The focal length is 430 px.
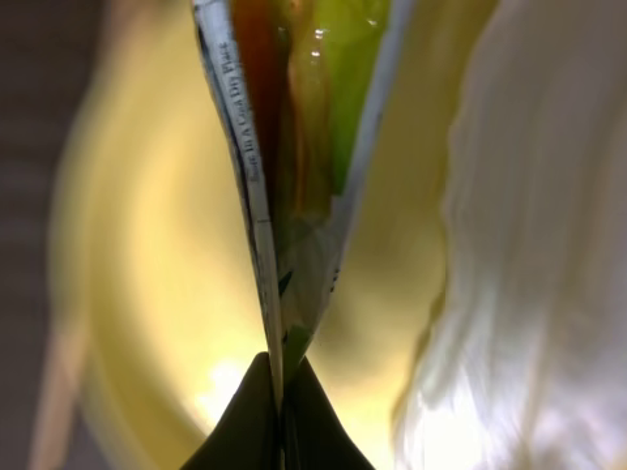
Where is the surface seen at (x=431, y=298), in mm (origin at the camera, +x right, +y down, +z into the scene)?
(33, 18, 125)

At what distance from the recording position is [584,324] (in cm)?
12.3

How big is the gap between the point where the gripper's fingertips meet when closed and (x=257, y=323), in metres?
0.036

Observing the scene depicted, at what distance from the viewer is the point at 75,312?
0.439ft

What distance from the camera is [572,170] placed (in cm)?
12.1

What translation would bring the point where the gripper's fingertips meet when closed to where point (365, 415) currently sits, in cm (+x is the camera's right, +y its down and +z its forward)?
(2.4, 2.0, 3.5)

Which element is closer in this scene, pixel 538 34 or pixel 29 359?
pixel 538 34

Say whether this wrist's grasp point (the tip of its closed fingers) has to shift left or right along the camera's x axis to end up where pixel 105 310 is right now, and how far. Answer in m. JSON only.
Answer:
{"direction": "left", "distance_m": 0.056}

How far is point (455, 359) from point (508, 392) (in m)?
0.017

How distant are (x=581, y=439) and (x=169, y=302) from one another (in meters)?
0.124

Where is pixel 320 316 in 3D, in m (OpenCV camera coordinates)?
(0.002, 0.024, 0.126)

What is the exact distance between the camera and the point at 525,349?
12.4cm

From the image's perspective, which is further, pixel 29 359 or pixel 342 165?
pixel 29 359

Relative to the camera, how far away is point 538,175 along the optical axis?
12.2 cm

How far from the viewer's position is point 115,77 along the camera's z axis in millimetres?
127

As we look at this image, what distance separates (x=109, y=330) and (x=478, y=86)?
13.0cm

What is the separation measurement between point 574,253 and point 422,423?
64 millimetres

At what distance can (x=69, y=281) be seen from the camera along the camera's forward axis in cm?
13.5

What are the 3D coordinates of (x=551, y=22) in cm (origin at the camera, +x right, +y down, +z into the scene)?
(6.3, -5.7, 11.8)

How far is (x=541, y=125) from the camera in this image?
121mm

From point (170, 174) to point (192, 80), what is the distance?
0.029 metres

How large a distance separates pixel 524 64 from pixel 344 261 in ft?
0.238

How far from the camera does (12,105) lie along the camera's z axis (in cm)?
13.1

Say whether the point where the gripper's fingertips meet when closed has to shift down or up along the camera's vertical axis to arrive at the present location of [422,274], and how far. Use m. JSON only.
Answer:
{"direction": "up", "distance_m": 0.023}
